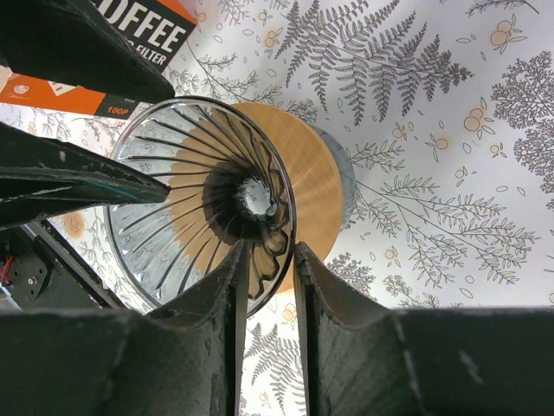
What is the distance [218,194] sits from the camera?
222 millimetres

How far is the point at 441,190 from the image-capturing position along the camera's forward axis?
0.263 metres

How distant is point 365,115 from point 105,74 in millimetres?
200

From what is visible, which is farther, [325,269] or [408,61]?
[408,61]

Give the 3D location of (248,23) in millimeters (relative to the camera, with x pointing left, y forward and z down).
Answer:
(25, 309, -170)

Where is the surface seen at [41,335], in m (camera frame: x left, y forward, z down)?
(0.023, 0.032, 0.012)

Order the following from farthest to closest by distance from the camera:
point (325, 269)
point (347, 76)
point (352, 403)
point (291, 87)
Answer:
point (291, 87)
point (347, 76)
point (325, 269)
point (352, 403)

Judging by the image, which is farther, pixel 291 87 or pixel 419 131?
pixel 291 87

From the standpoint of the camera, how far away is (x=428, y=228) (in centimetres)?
27.0

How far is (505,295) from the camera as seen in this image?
10.03 inches

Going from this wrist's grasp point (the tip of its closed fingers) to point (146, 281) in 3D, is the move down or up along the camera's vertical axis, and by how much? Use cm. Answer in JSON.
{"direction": "down", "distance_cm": 2.1}

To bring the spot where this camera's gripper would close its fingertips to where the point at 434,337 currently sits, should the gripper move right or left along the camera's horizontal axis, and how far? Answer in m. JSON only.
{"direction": "right", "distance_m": 0.017}

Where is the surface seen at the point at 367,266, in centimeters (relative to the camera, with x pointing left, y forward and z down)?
(-8.0, 29.3, 4.9)

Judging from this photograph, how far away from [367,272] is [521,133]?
0.155 meters

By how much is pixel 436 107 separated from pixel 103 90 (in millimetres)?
228

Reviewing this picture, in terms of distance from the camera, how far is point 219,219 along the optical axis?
0.222 metres

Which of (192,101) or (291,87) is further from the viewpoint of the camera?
(291,87)

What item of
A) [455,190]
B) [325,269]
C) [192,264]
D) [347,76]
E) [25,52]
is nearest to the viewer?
[325,269]

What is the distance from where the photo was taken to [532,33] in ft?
0.753

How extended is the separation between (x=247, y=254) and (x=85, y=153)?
0.235ft

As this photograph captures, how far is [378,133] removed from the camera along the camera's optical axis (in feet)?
0.906

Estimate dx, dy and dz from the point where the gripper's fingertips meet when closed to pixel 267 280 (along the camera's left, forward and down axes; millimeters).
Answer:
(1, 6, 15)

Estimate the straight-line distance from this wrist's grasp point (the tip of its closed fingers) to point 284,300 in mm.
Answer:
193

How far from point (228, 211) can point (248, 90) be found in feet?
0.475

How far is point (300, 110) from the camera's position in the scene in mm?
299

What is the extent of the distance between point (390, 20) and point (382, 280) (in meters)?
0.210

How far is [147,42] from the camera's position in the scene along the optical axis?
30.9 centimetres
